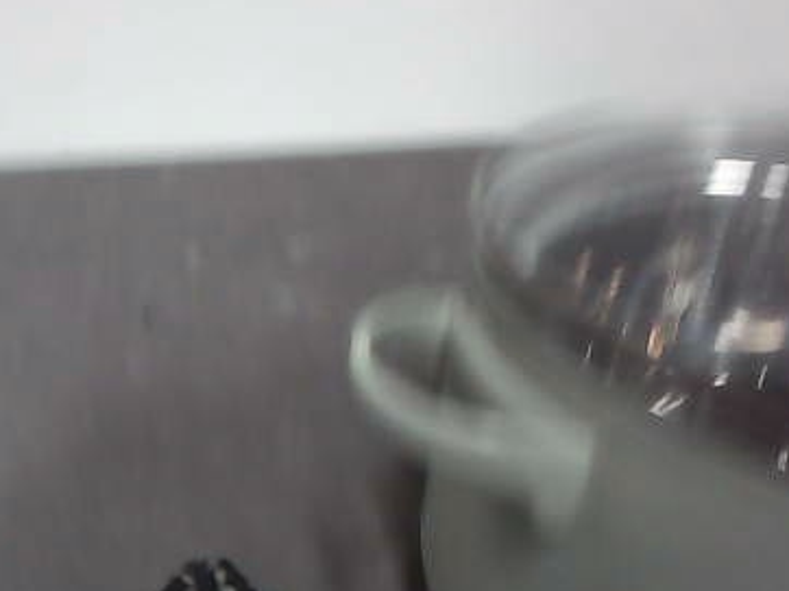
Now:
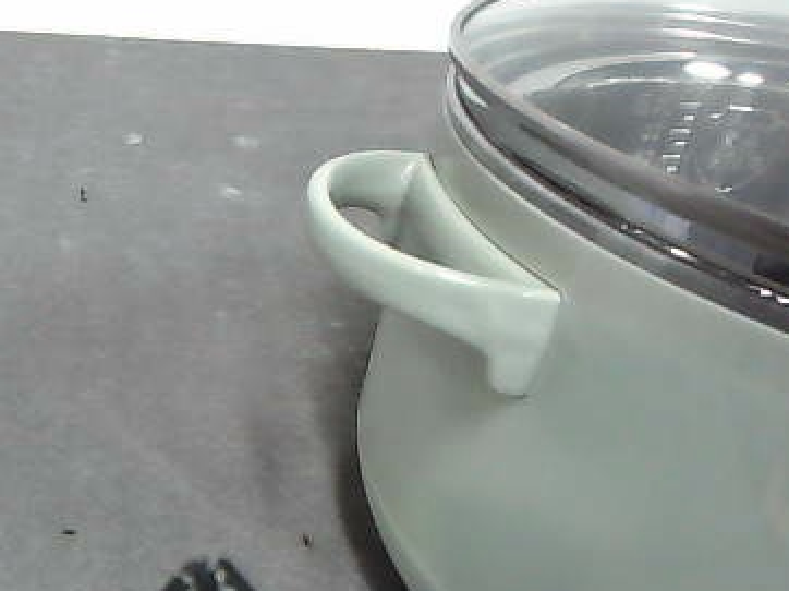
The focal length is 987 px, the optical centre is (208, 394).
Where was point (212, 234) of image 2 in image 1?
[271, 346]
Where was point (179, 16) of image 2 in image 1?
[230, 138]
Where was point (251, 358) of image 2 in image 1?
[315, 467]
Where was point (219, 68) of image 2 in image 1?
[270, 184]
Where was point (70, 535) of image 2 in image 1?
out of view
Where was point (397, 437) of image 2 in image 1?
[457, 544]
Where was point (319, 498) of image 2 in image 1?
out of view
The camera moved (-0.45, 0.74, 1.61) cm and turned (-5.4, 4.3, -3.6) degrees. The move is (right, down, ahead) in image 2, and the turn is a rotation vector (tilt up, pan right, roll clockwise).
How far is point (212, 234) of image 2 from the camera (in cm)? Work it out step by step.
In image 1: (271, 346)
Lens distortion: small
Corrected for the turn = (271, 346) rotated by (5.4, -4.3, 3.6) degrees = (203, 254)
Shift in y = 254 − 234 = 20 px
Pixels from centre = 254 − 394 = -140 px
Depth = (focal length × move down − pixels from centre × move ahead) / shift = (987 × 0.74 − (-140) × 1.61) / 20 = (730.38 − (-225.4)) / 20 = 955.78 / 20 = 47.8 cm
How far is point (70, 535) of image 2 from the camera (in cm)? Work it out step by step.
In image 1: out of view, so can't triangulate
Depth ≈ 30.4 cm
